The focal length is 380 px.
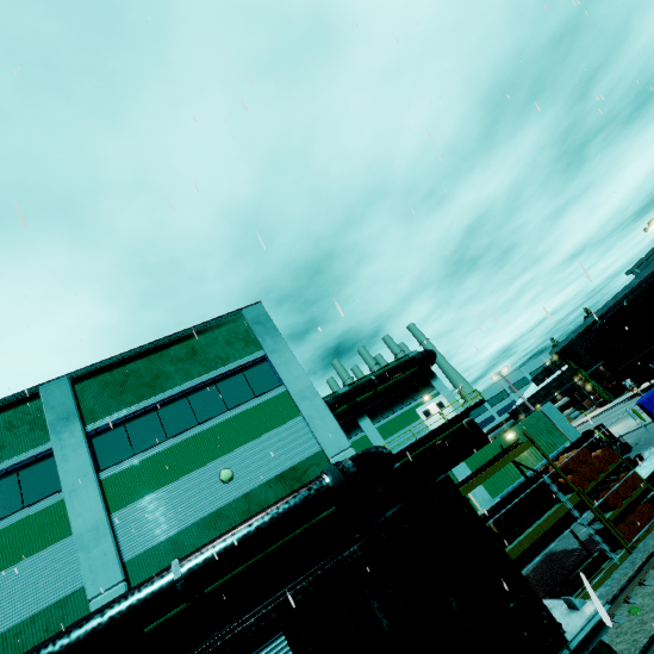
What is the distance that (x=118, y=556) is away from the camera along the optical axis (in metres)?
11.1

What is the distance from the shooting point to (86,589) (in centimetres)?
1052

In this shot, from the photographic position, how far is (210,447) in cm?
1341

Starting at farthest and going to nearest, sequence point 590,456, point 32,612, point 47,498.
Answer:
point 590,456
point 47,498
point 32,612

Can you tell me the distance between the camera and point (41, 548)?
36.3 feet

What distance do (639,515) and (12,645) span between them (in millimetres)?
19784

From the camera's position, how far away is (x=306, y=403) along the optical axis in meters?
14.6

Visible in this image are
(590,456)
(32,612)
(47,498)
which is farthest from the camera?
(590,456)

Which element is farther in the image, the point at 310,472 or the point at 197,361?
the point at 197,361

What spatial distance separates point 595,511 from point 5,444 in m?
20.4

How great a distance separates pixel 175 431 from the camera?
13.7 metres

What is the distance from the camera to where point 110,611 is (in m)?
9.28

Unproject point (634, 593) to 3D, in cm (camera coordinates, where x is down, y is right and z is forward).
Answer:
(718, 820, 1042)

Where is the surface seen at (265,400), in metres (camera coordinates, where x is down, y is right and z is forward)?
(2.90, -2.45, 14.69)

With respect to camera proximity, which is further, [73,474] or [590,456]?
[590,456]

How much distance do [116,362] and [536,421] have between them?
24410 millimetres

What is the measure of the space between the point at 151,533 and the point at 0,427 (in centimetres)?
666

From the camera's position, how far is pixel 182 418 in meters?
14.0

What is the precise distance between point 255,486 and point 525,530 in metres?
9.44

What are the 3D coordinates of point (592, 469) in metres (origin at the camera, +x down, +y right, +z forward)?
(5.37, 9.85, 14.47)

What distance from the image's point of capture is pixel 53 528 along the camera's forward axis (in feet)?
37.4

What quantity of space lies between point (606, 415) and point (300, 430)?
5219 centimetres

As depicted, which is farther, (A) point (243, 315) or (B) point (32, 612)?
(A) point (243, 315)
